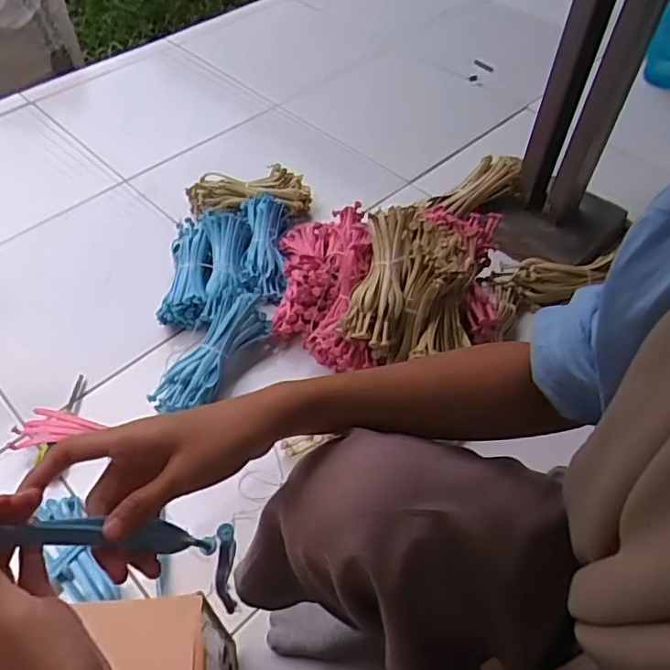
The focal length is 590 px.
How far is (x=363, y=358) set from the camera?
2.581 ft

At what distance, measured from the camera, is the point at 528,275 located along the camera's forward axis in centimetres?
90.5

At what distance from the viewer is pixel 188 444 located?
1.073 ft

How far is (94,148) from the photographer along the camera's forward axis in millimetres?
1388

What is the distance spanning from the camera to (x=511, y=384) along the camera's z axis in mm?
399

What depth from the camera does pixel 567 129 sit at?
89.7 cm

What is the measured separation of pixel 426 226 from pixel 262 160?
66.5cm

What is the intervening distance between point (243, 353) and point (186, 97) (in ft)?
2.81

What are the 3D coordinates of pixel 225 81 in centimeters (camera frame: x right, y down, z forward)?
(-26.7, -61.9, 145.1)

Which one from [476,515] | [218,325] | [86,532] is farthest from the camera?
[218,325]

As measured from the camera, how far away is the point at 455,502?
0.35m

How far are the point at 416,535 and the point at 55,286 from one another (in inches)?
43.35

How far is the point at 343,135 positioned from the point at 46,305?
774mm

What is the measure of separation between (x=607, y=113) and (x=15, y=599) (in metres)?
0.92

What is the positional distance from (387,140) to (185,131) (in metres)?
0.51

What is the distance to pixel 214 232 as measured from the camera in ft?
3.09

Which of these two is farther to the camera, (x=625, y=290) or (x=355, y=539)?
(x=355, y=539)

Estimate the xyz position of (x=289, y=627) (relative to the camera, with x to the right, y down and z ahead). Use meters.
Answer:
(-0.049, 0.318, 0.646)

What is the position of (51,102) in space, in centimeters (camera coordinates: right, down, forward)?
(-61.9, -50.7, 129.7)

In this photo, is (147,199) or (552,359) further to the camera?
(147,199)

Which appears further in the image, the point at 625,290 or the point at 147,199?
the point at 147,199

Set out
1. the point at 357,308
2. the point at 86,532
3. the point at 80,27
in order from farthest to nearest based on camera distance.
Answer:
the point at 80,27 → the point at 357,308 → the point at 86,532

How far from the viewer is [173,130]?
1.46 m
